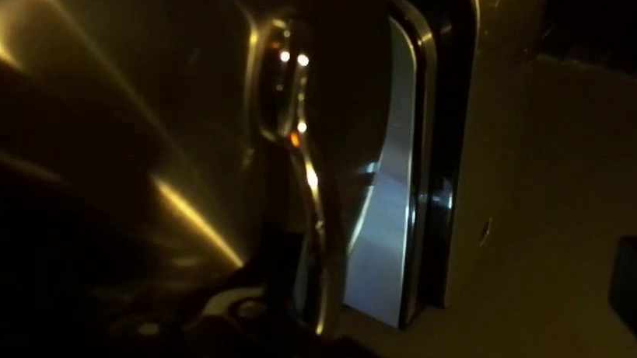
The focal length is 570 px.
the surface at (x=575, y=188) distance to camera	505 millimeters
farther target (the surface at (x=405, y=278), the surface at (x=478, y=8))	the surface at (x=405, y=278)
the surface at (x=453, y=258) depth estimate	314 millimeters
